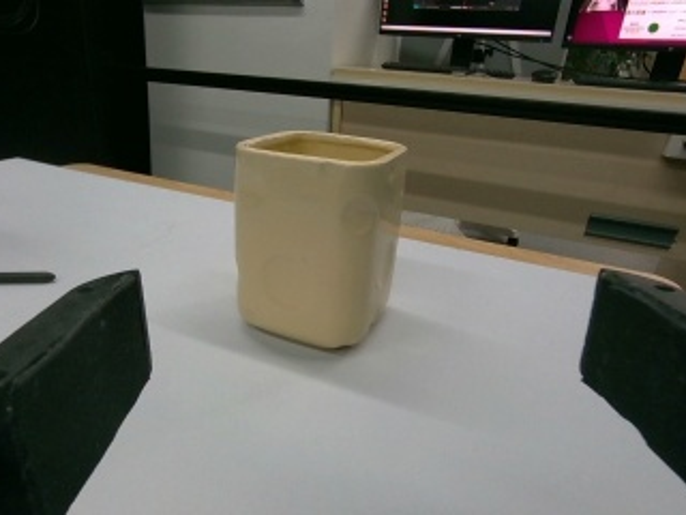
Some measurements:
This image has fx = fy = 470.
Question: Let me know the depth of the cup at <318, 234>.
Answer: approximately 23 cm

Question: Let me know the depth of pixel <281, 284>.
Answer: approximately 25 cm

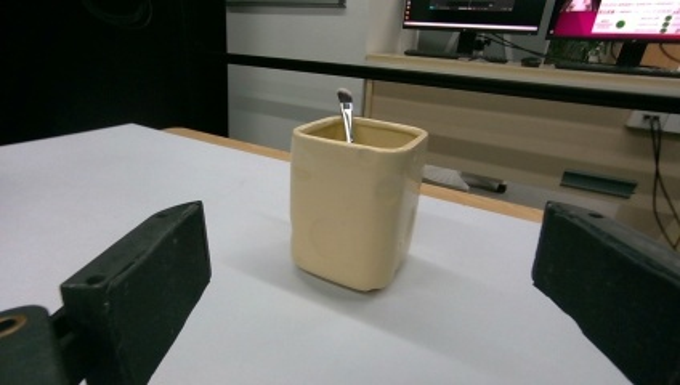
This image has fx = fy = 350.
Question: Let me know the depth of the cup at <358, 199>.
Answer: approximately 21 cm

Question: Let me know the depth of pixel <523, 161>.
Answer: approximately 129 cm

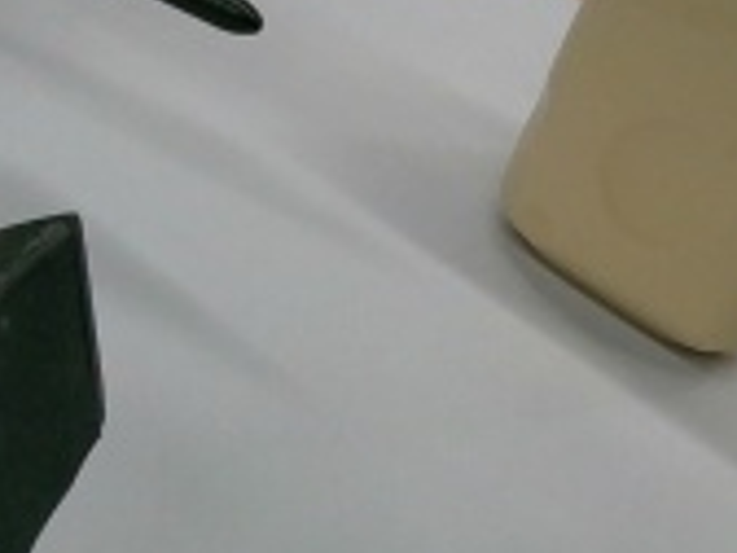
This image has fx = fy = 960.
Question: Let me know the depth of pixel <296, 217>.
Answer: approximately 24 cm

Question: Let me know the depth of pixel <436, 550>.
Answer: approximately 17 cm

